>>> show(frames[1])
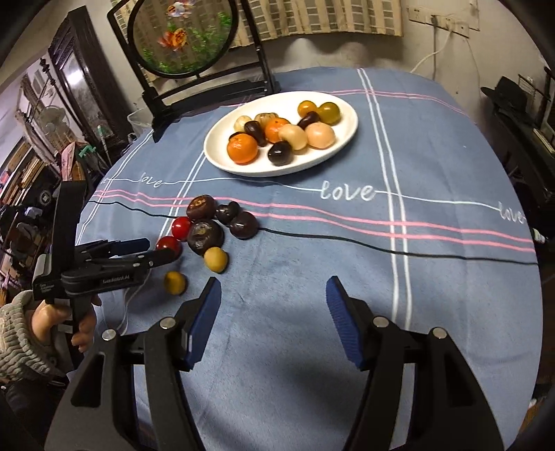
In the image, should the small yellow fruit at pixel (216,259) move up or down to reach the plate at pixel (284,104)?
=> up
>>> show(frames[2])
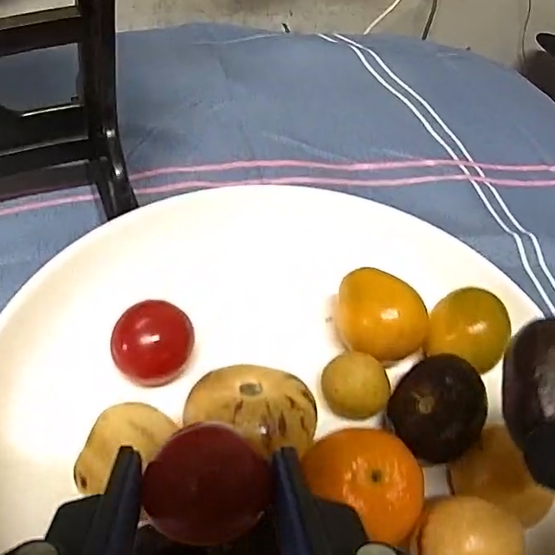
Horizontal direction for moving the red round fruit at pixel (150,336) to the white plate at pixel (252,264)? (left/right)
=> right
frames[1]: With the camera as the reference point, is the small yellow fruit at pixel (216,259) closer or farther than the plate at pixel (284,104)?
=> closer
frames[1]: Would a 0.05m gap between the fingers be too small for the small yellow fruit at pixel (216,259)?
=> no
